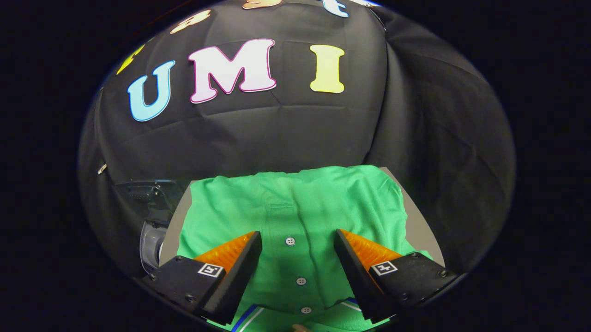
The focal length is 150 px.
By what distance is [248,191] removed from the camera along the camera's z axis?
0.661 ft

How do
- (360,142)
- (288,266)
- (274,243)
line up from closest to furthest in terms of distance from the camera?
(288,266), (274,243), (360,142)

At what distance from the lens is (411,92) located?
1.556 ft

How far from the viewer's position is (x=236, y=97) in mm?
493

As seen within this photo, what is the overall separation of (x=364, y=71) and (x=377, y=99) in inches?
7.08

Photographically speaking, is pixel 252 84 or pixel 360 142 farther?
pixel 360 142

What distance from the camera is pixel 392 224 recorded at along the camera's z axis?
14.3 centimetres

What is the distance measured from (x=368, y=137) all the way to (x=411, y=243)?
73.0 centimetres

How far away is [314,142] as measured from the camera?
710mm

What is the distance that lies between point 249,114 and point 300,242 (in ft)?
1.906

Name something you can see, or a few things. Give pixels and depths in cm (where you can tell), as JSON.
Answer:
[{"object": "grey table", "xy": [177, 221], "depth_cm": 16.4}, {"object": "washing machine", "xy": [150, 207]}, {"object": "green buttoned shirt", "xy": [295, 207], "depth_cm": 17.7}]

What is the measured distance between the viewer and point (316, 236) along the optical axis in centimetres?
14.5

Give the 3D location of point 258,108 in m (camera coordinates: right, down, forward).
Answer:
(-0.165, -0.300, 0.547)

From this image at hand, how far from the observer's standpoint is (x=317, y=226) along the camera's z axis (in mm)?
154

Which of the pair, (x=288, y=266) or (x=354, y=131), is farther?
(x=354, y=131)

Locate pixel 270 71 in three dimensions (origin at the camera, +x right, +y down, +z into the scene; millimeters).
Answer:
(-114, -455, 459)

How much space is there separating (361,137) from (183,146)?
2.891 feet

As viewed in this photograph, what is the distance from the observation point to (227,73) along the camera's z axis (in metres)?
0.410
